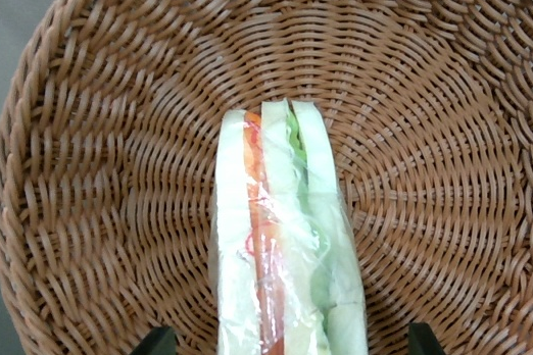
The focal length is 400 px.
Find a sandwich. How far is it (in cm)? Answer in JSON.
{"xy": [288, 292], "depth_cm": 12.7}
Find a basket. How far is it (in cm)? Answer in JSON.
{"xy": [479, 139], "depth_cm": 20.7}
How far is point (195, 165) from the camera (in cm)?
21.5
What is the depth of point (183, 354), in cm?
21.8
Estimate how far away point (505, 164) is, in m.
0.21
